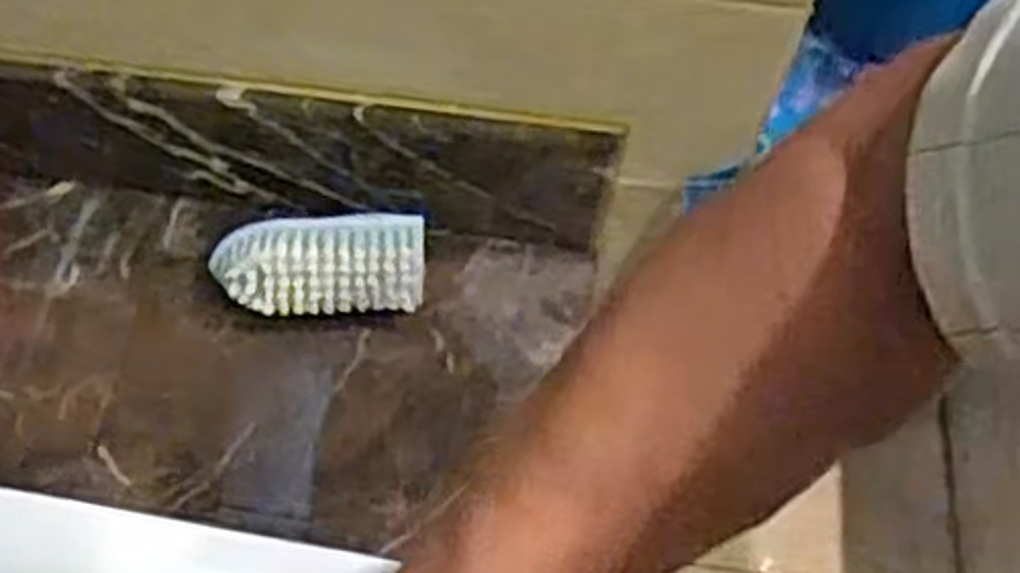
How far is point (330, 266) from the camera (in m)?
0.805
